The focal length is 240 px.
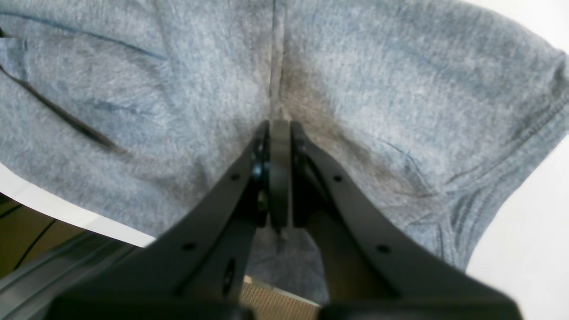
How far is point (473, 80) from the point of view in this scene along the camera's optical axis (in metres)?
0.127

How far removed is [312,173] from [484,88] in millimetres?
111

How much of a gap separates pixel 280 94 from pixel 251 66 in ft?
0.074

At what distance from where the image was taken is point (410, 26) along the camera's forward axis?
0.123 meters

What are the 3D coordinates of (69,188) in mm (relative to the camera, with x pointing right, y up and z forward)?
(-154, -20, 172)

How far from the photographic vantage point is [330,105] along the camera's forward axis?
140mm

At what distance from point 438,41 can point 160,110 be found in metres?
0.160

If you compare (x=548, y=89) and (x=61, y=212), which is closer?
(x=548, y=89)

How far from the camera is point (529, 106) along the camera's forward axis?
0.417 ft

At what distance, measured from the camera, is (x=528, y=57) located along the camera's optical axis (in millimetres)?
119

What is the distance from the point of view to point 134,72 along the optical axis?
0.147 meters

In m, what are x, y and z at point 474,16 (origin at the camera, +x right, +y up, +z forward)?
(0.095, 0.072, 0.121)

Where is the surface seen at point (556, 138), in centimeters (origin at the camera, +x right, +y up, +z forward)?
(14.6, 1.2, 12.9)

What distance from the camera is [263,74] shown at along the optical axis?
13.9 centimetres

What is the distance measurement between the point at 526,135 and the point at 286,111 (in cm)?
13.2

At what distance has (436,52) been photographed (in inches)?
4.93

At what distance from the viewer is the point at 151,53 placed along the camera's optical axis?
0.470 ft

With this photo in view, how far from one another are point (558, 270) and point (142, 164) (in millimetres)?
298

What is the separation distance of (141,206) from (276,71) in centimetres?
13.1
